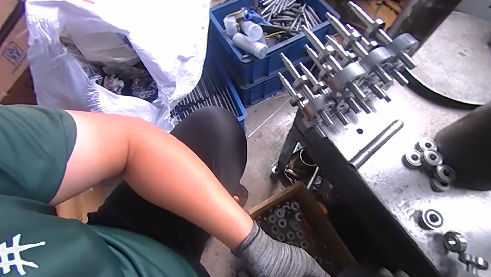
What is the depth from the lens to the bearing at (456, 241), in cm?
35.8
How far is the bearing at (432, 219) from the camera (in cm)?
37.9
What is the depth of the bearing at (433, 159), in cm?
41.3
